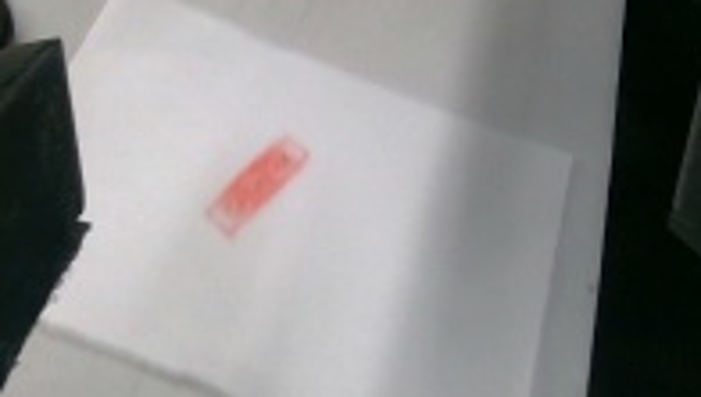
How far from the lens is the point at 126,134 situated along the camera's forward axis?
0.218 metres

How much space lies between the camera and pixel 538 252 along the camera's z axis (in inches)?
8.82

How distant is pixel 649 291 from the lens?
0.242 metres

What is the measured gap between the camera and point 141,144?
21.7 centimetres

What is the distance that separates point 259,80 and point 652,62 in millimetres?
153

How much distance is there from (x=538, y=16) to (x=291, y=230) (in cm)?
12.8

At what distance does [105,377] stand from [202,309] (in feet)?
0.092

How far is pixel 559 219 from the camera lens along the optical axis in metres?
0.231

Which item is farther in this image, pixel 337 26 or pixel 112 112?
pixel 337 26

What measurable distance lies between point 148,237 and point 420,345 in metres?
0.076

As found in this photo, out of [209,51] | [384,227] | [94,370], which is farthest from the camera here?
[209,51]

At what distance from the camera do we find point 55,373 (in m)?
0.182

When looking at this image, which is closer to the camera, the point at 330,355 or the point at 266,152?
the point at 330,355

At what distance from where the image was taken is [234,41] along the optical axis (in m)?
0.243

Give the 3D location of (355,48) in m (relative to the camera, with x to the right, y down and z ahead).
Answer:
(0.002, -0.049, 0.251)

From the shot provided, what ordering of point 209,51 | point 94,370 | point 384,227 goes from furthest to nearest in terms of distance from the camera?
1. point 209,51
2. point 384,227
3. point 94,370

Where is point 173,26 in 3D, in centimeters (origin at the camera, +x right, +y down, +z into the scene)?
(-5.6, -5.4, 24.1)

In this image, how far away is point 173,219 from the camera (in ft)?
0.680

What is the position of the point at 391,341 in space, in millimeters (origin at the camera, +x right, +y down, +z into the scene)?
(10, 37, 202)

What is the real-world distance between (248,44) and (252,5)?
18 millimetres

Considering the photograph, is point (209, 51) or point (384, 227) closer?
point (384, 227)

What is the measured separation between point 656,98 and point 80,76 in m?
0.201

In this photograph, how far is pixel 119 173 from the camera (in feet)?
0.693
